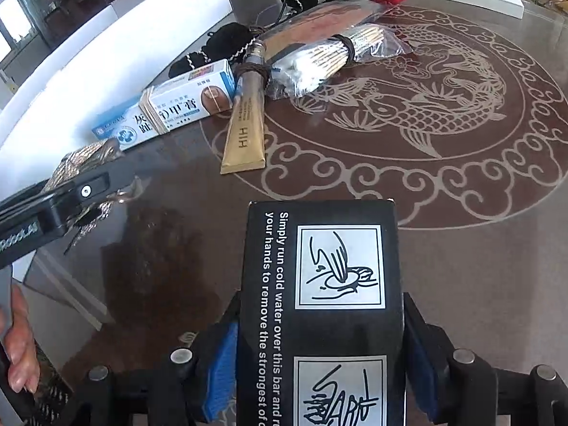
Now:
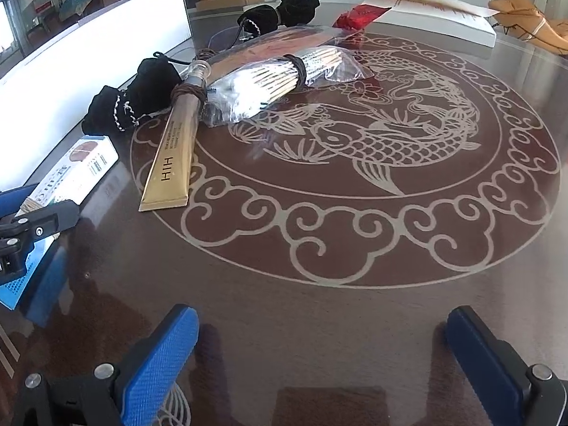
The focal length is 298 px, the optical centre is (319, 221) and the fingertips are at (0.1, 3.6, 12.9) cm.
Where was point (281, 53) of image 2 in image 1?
[329, 31]
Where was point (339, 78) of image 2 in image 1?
[383, 54]
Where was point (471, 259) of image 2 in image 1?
[494, 210]
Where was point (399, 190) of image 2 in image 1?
[438, 154]
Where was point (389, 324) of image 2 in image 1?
[431, 258]
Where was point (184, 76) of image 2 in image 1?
[244, 54]
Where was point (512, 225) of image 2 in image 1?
[529, 185]
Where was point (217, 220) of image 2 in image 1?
[293, 178]
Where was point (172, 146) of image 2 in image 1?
[245, 118]
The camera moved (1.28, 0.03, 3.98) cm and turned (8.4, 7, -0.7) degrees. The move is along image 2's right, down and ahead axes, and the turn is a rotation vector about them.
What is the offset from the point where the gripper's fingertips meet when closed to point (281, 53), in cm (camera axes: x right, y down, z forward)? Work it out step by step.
In image 1: (329, 31)
Lens distortion: too large to triangulate
Depth by eye ≈ 25.0 cm
Right of the camera ≈ -3.7 cm
Down from the camera ≈ -16.1 cm
Offset = (right, down, depth) - fingertips = (-3.7, -16.1, 25.0) - (0.1, 3.6, 12.9) = (-3.8, -19.7, 12.1) cm
Is that point where the fingertips would close? no
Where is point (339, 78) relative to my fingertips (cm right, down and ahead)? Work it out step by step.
In image 1: (383, 54)
Lens distortion: too large to triangulate
Depth by eye ≈ 21.7 cm
Right of the camera ≈ 1.5 cm
Down from the camera ≈ -11.4 cm
Offset = (right, down, depth) - fingertips = (1.5, -11.4, 21.7) - (0.1, 3.6, 12.9) = (1.4, -15.0, 8.8) cm
Is that point where the fingertips would close? no
